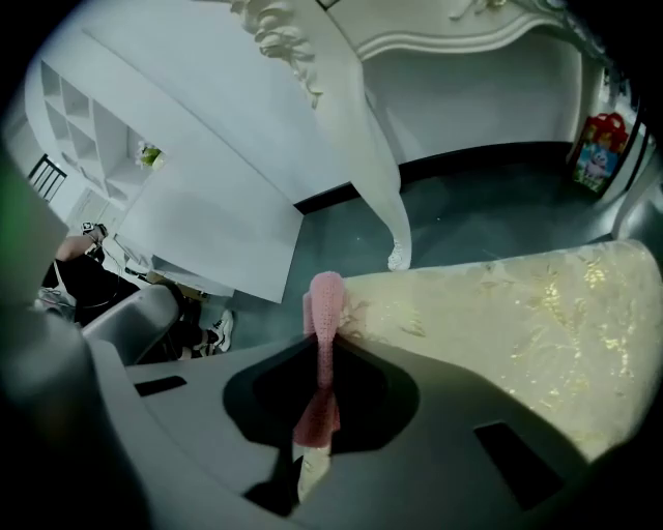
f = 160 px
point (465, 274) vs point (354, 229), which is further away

point (354, 229)

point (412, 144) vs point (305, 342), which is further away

point (412, 144)

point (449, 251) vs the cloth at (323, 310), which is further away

point (449, 251)

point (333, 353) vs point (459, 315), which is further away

point (333, 353)

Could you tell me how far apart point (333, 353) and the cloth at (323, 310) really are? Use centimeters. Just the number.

3.1

